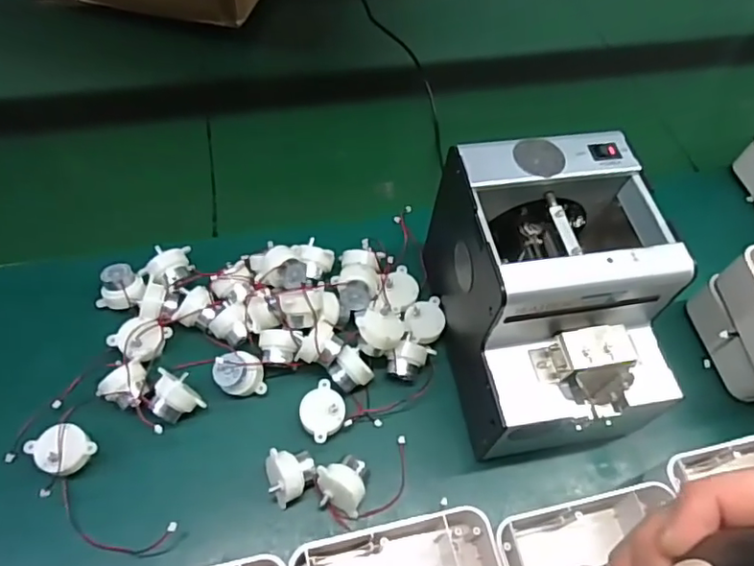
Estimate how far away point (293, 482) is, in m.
0.38
